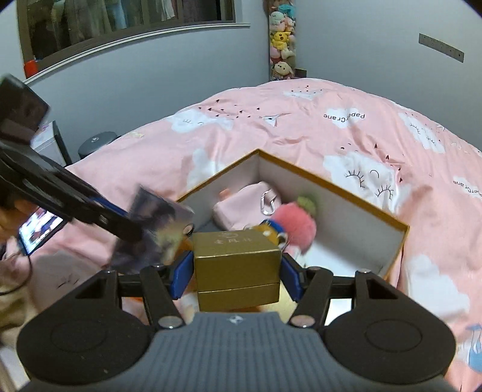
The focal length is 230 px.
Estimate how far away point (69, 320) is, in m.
0.045
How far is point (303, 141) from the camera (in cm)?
58.4
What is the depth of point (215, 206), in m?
0.387
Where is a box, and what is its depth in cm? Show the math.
Location: (236, 266)
Endpoints: (195, 272), (279, 267)
Size in the image = sqrt((279 - 195)**2 + (272 - 267)**2) = 84 px
Real size ~ 5.1 cm
Depth = focal length * real size / size in the image = 230 * 5.1 / 84 = 14.0 cm
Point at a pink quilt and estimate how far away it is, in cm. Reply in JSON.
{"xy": [375, 147], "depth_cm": 57.0}
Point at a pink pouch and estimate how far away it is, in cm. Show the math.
Location: (248, 207)
Endpoints: (218, 225), (275, 192)
Size in the image = sqrt((275 - 218)**2 + (225 - 192)**2) = 66 px
Real size ~ 12.1 cm
Depth = focal length * real size / size in the image = 230 * 12.1 / 66 = 42.2 cm
